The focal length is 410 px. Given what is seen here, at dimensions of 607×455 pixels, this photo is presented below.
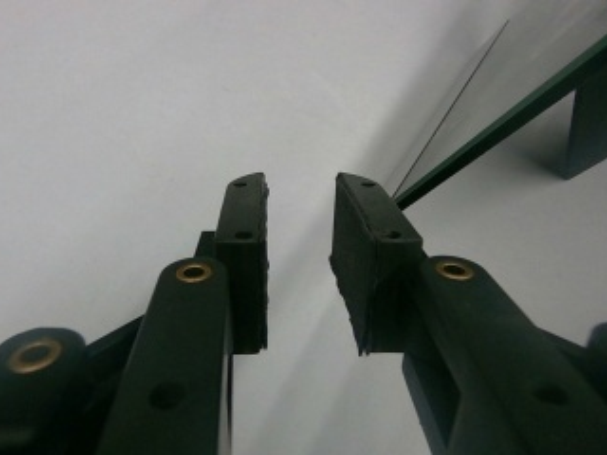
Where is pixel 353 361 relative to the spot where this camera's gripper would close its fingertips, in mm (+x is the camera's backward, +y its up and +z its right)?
(-46, -54, 21)

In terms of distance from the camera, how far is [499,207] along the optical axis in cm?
20.4

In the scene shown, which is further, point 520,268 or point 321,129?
point 321,129

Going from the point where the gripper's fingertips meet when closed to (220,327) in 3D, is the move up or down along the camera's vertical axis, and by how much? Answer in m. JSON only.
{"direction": "down", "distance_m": 0.020}

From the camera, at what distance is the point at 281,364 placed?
0.15m

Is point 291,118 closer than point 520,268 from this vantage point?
No

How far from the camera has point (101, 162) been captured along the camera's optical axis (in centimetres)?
17.9

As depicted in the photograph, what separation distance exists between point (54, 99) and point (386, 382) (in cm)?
19.8

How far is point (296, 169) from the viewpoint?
0.20 metres

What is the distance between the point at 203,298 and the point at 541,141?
22.9 cm

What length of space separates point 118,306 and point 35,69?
0.14 meters

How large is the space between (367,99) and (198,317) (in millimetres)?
192

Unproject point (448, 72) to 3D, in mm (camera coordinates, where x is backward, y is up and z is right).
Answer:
(-252, 93, 86)

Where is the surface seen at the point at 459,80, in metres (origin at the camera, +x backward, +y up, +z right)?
(-0.251, 0.087, 0.092)

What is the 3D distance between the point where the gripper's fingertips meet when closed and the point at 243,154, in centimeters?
9.5

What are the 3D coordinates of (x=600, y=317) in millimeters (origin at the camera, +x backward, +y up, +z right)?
(-181, -38, 125)

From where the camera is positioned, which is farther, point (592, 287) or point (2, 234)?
point (592, 287)

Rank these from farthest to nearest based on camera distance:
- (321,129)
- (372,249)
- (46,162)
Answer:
(321,129)
(46,162)
(372,249)

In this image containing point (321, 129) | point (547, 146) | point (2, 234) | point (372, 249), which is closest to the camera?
point (372, 249)

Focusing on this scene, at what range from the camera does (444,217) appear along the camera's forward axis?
0.20m

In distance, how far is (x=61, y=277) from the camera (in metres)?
0.15

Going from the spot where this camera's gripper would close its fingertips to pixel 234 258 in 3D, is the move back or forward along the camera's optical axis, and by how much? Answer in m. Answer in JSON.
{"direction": "back", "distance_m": 0.028}

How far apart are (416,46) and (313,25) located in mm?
65

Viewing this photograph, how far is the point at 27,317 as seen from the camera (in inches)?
5.52

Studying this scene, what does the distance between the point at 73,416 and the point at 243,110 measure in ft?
0.58

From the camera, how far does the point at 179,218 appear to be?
0.562ft

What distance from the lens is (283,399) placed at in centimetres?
14.2
